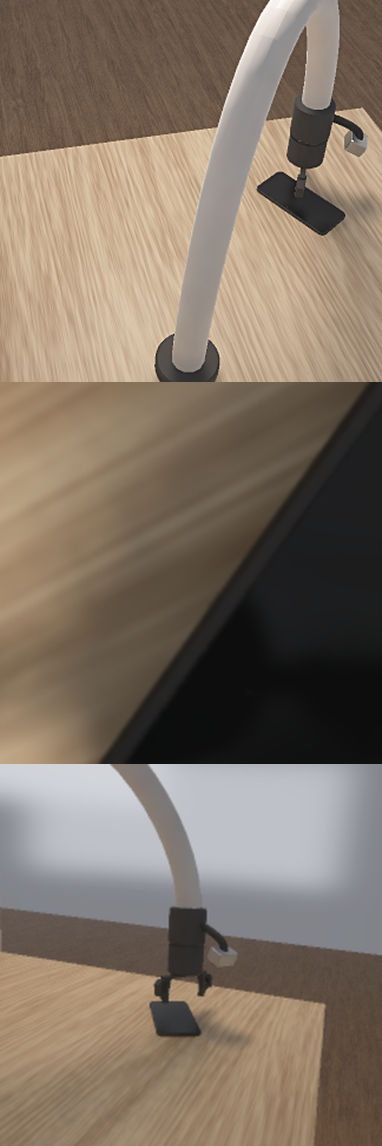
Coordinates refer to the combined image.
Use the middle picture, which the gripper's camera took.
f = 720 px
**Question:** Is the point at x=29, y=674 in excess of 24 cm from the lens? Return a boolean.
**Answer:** false

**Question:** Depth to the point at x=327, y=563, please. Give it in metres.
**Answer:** 0.111

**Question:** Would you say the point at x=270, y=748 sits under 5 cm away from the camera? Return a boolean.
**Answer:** false

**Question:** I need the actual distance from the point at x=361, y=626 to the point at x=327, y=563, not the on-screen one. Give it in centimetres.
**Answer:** 1.2

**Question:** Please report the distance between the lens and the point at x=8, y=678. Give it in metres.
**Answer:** 0.119

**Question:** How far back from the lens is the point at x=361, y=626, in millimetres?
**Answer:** 114

